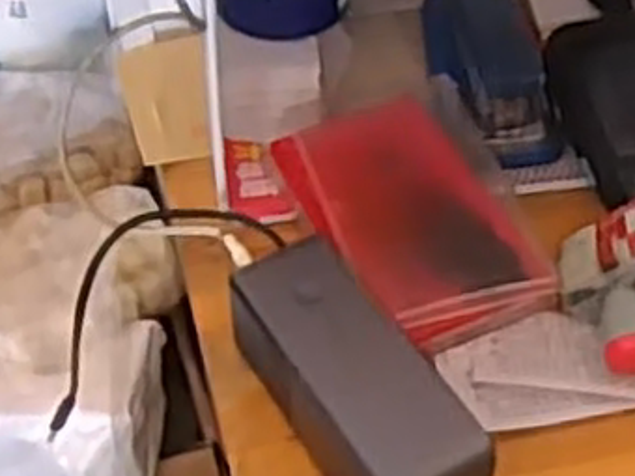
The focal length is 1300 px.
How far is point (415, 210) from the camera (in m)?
0.597
